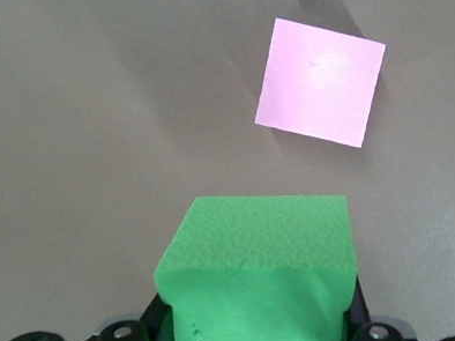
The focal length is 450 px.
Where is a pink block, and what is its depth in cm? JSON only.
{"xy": [322, 72], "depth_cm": 24.9}
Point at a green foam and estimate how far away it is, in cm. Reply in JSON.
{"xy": [255, 274], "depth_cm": 12.4}
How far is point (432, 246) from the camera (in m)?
0.327
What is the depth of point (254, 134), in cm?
31.7
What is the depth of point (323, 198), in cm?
16.7
